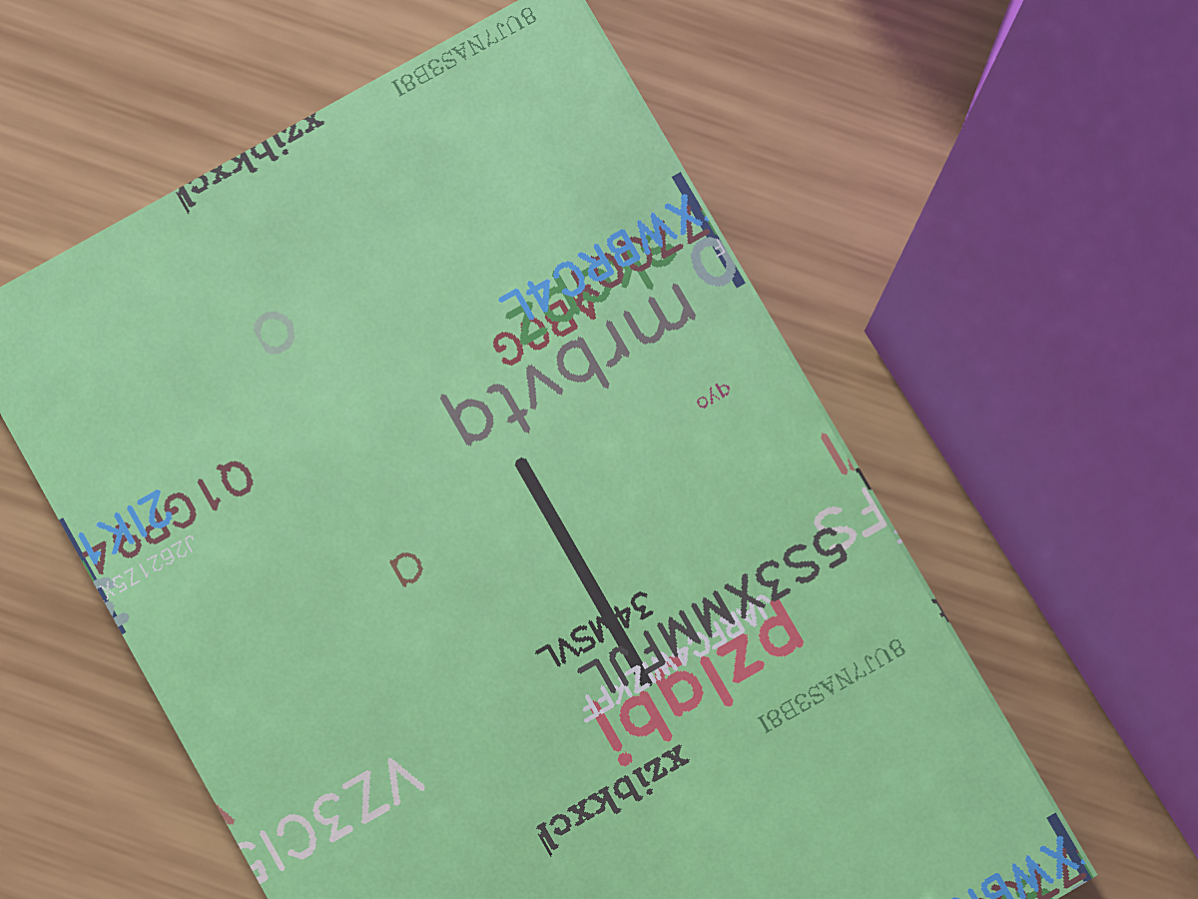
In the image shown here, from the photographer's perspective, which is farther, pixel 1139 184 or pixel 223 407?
pixel 223 407

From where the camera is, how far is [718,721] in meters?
0.61

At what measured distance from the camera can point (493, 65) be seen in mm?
623

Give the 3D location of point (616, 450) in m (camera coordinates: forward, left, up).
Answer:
(0.613, -0.003, 0.000)

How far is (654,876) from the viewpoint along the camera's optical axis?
603 millimetres

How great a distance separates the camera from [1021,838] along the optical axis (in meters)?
0.60

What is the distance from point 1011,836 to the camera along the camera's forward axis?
60.4 centimetres

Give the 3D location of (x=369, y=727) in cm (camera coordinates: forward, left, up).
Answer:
(60.6, 4.3, -5.2)

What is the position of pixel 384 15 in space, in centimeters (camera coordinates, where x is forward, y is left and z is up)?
(63.6, 4.2, 8.4)

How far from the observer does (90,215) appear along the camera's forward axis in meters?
0.63

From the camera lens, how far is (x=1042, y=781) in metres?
0.61

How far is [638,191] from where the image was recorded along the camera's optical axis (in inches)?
24.41

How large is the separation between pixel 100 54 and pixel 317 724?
0.454ft

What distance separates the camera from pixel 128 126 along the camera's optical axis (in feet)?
2.08

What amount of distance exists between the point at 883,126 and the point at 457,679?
13.6 cm

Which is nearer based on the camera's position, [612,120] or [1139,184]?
[1139,184]

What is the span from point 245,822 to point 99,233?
11.5 cm

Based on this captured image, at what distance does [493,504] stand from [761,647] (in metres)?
0.06

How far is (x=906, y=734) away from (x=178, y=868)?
0.456 feet

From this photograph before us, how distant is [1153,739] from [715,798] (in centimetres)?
8.1
